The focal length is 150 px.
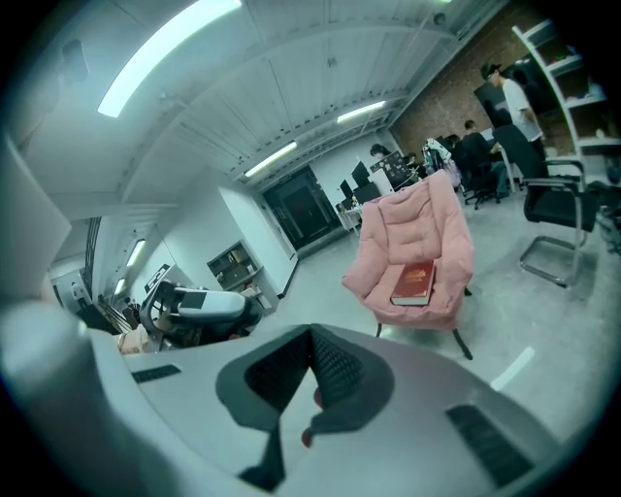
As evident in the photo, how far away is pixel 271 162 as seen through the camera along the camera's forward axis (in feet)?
10.328

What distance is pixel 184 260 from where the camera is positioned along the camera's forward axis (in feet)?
7.652

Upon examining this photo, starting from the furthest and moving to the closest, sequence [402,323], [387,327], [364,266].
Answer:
1. [387,327]
2. [364,266]
3. [402,323]

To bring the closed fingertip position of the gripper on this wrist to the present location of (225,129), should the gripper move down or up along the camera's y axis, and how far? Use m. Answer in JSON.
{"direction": "up", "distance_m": 1.790}

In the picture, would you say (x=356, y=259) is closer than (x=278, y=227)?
Yes

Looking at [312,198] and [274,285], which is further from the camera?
[312,198]

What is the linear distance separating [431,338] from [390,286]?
0.417 m

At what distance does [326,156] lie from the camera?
3930 millimetres

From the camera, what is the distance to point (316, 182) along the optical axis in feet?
13.989

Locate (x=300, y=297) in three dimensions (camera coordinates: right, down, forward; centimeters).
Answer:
(-18.4, 74.1, 225.9)

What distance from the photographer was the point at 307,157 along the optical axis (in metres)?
3.809

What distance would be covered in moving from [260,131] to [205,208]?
5.397 ft

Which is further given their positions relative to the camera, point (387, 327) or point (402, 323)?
point (387, 327)

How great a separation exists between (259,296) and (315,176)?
363.9 cm

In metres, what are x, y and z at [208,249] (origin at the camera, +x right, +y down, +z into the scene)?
(-1.860, -0.018, 2.304)

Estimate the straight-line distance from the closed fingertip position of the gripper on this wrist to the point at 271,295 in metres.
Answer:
2.398

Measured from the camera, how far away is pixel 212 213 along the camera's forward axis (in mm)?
2198

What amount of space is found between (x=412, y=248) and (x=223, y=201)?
8.649ft

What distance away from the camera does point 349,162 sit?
3.932 meters

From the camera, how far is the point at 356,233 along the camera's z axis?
3605 mm

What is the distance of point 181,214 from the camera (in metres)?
2.190

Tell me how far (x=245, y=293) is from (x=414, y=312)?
211.5cm

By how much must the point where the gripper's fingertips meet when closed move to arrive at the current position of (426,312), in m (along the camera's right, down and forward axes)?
(0.449, 0.183, 0.349)

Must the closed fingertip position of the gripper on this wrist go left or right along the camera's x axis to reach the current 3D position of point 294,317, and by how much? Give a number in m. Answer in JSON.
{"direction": "left", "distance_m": 0.221}

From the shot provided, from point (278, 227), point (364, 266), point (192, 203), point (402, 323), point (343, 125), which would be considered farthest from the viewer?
point (278, 227)

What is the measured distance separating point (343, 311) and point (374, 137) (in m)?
5.046

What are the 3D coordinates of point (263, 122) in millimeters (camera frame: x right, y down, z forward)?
(-788, -2087, 1865)
